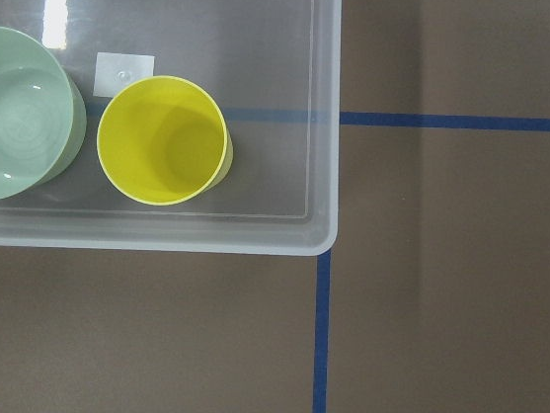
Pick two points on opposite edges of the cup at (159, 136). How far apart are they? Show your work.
Real span: about 9.1 cm
Edges: (133, 83), (191, 199)
Apparent span = sqrt((191 - 133)^2 + (199 - 83)^2) = 130 px
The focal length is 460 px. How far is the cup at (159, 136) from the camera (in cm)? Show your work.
Depth = focal length * real span / apparent span = 460 * 9.1 / 130 = 32.2 cm
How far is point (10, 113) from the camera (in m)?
0.355
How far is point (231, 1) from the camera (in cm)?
35.9
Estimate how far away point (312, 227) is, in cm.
33.4
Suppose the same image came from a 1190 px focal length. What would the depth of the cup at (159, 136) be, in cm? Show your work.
Depth = focal length * real span / apparent span = 1190 * 9.1 / 130 = 83.3 cm
